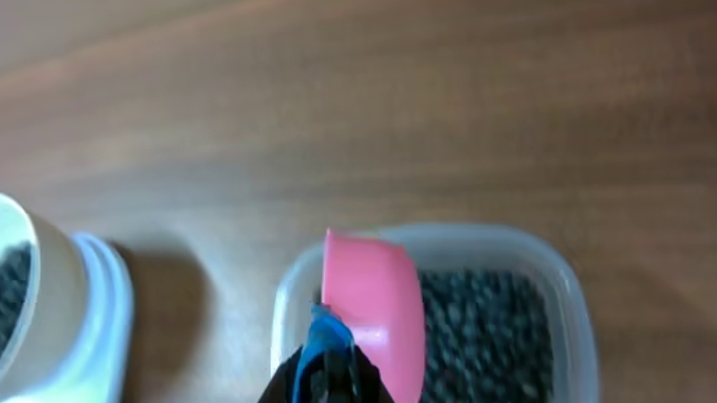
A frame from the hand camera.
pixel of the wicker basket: not found
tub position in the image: 572,315
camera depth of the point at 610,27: 33.2 cm
